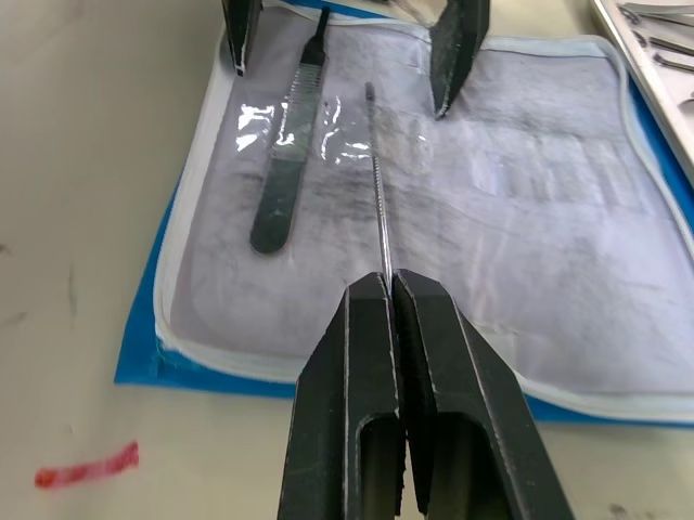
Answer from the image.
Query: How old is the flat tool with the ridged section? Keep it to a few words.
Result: Can't tell from the photo.
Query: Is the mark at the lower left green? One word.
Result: No
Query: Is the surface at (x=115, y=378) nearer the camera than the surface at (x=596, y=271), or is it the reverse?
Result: the surface at (x=115, y=378)
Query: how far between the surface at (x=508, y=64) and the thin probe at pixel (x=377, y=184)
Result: roughly 10.0 centimetres
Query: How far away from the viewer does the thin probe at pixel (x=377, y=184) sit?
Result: roughly 13.9 centimetres
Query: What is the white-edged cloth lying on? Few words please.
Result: A blue sheet or mat.
